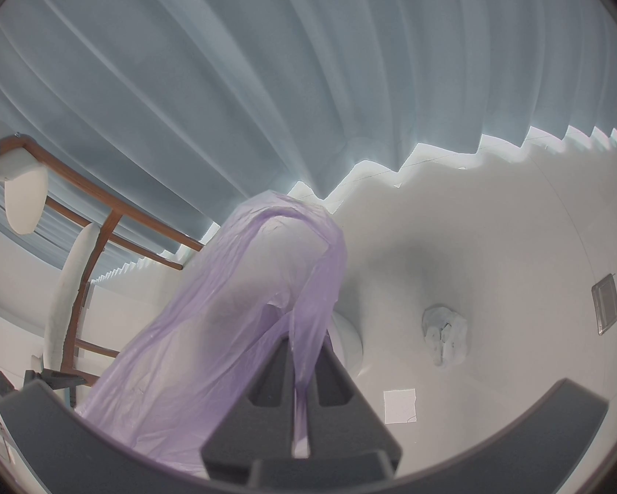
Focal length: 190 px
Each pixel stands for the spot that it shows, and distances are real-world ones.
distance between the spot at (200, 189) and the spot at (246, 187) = 0.147 meters.
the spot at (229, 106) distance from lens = 0.344 meters.
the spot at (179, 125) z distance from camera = 0.318 meters.
